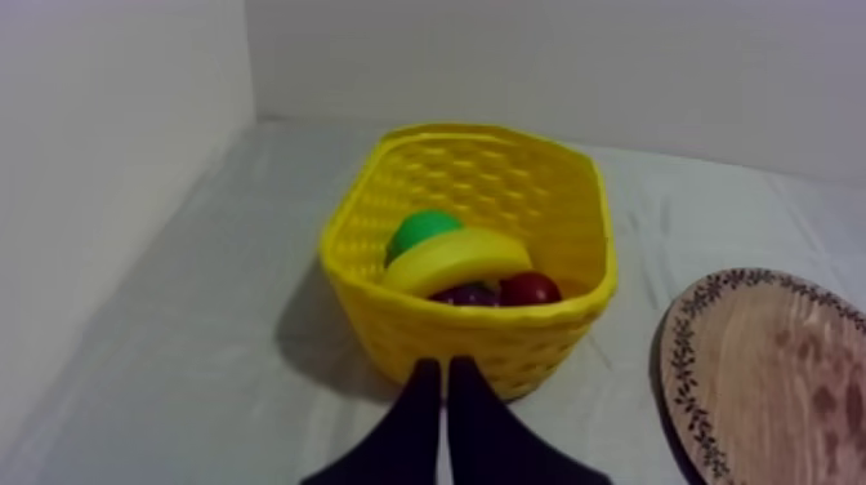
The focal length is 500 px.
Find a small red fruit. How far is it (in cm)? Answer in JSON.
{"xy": [530, 289], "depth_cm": 34.4}
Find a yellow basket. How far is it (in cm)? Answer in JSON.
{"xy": [514, 194], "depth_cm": 44.5}
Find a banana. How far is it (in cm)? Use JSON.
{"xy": [454, 262], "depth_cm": 34.2}
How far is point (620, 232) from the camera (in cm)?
48.0
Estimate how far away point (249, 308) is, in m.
0.39
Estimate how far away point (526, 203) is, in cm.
44.2
